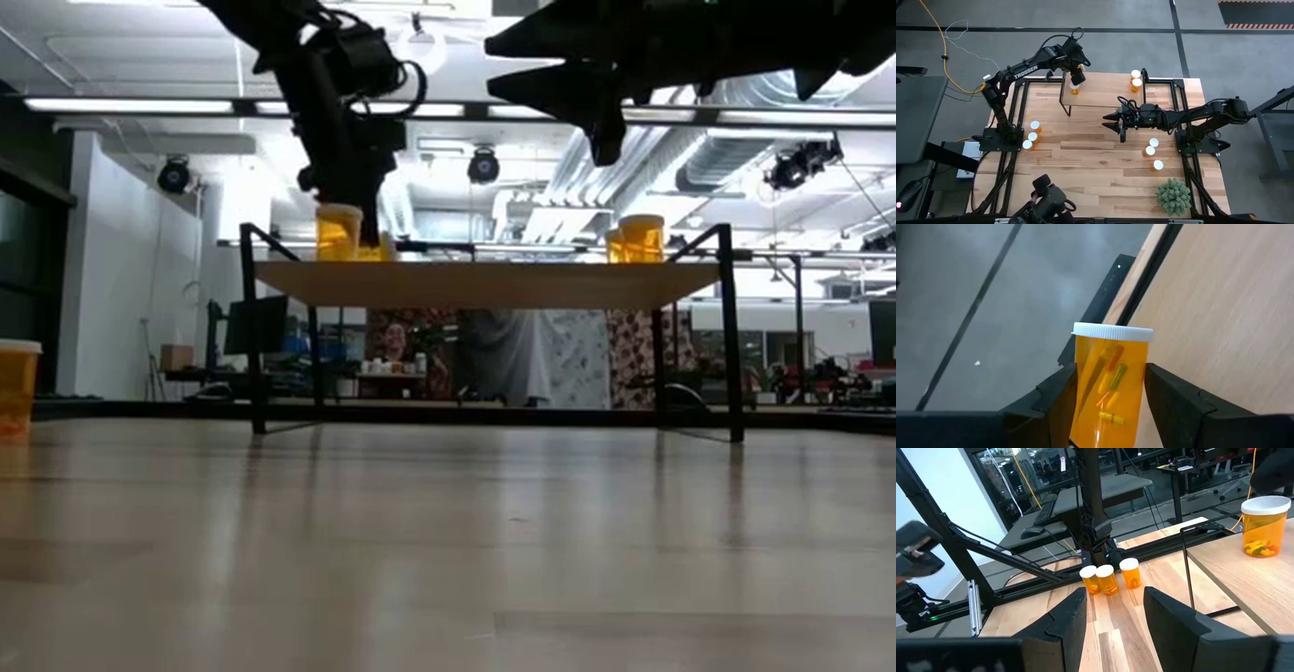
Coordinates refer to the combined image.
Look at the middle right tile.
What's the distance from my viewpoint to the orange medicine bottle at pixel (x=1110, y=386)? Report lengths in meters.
It's 0.09 meters away.
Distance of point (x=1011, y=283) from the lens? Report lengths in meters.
Depth: 1.41 meters.
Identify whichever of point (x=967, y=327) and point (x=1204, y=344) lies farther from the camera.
The more distant is point (x=967, y=327).
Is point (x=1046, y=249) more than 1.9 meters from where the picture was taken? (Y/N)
N.
